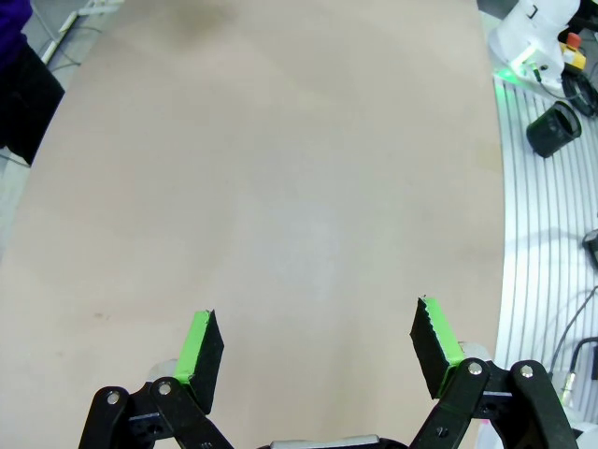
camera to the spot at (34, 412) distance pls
27.2 centimetres

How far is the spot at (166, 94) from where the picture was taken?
38.7 centimetres

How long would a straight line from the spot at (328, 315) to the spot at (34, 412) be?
37.9 centimetres

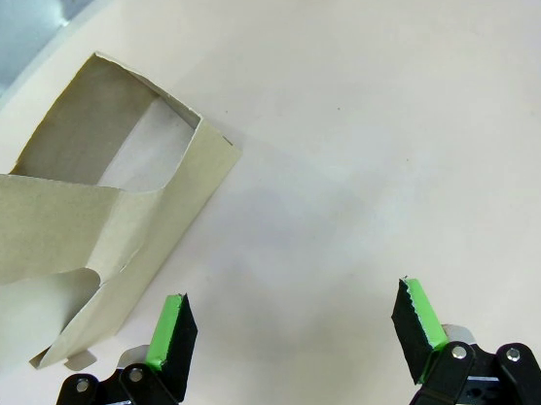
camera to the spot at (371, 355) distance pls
22.4 centimetres

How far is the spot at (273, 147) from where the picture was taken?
24.7 centimetres

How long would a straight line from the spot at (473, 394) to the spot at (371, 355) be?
15.3 centimetres

